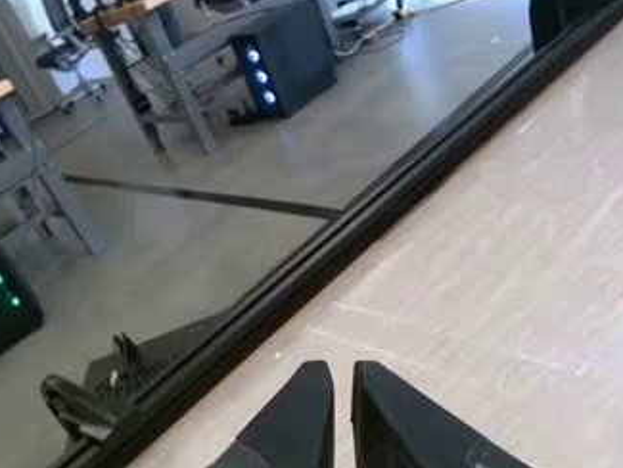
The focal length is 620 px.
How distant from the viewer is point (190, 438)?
1.145 feet

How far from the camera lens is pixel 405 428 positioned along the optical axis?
7.8cm

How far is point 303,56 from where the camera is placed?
11.260 ft

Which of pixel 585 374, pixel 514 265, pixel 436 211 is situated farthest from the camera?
pixel 436 211

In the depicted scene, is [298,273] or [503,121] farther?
[503,121]

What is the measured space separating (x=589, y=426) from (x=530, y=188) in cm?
21.5

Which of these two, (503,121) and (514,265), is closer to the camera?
(514,265)

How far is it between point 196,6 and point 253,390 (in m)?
3.409

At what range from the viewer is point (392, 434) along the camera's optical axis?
7.8cm

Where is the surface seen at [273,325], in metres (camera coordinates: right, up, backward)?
(-0.026, -0.062, -0.414)

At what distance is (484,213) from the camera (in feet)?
1.421

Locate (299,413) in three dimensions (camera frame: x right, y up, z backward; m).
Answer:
(-0.002, -0.024, -0.082)

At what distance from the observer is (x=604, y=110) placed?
49.1 centimetres

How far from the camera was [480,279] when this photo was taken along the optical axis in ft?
1.222

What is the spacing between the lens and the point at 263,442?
2.88 inches

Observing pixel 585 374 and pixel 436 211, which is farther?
pixel 436 211

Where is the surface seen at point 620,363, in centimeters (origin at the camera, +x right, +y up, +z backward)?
(13.7, -5.8, -27.7)

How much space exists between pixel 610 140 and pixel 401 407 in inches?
16.60

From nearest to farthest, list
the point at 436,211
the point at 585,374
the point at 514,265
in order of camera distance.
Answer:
the point at 585,374 → the point at 514,265 → the point at 436,211

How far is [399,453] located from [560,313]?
0.894 ft

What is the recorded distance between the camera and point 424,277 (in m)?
0.395

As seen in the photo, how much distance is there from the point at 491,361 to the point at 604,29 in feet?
1.491

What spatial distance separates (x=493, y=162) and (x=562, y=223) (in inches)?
4.60
